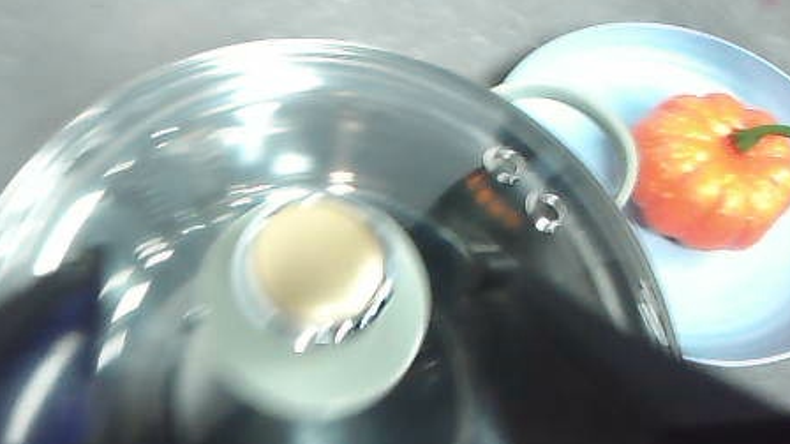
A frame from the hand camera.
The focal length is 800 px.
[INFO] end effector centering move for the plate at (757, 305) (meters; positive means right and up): 0.239, -0.167
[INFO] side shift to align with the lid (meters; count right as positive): 0.005
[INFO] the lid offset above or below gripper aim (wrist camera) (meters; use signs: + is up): -0.089
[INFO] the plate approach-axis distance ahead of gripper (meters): 0.232
